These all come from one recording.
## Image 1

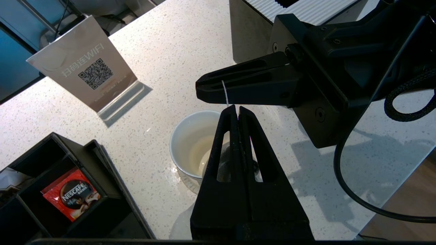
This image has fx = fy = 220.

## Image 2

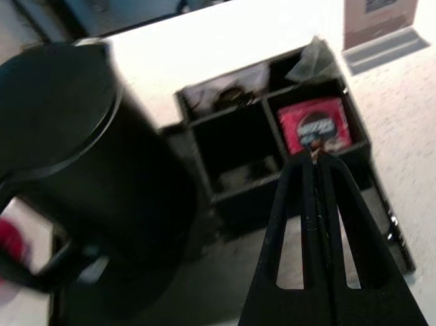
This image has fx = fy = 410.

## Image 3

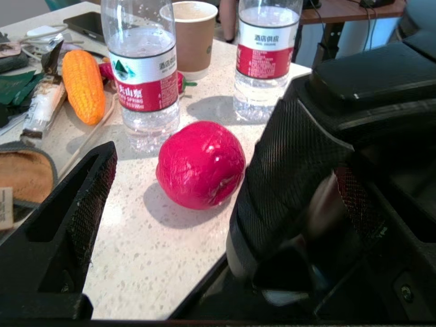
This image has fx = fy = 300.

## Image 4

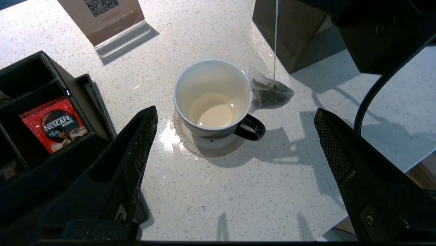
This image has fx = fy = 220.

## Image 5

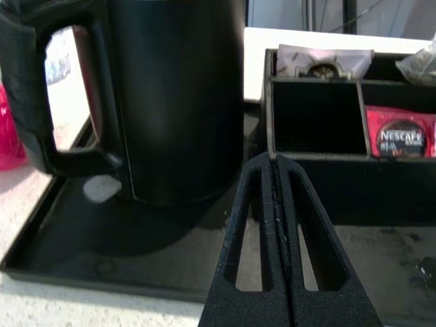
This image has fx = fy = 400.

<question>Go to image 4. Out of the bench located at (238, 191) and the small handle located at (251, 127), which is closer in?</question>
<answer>The small handle.</answer>
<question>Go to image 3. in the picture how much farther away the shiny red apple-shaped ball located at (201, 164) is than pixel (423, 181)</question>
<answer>0.126 metres.</answer>
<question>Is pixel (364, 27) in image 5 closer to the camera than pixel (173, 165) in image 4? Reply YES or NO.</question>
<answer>NO.</answer>
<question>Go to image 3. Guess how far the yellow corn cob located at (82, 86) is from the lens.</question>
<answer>0.357 metres.</answer>
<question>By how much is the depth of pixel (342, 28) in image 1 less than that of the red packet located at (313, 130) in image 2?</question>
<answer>0.261 metres.</answer>
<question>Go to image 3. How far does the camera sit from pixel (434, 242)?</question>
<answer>0.083 metres.</answer>
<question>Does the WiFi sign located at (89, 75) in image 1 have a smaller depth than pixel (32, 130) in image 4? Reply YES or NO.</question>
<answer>NO.</answer>
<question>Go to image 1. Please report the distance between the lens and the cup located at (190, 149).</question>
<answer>0.322 metres.</answer>
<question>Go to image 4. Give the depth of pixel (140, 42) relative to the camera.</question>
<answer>0.382 metres.</answer>
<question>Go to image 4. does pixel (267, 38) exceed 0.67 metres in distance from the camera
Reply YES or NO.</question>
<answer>NO.</answer>
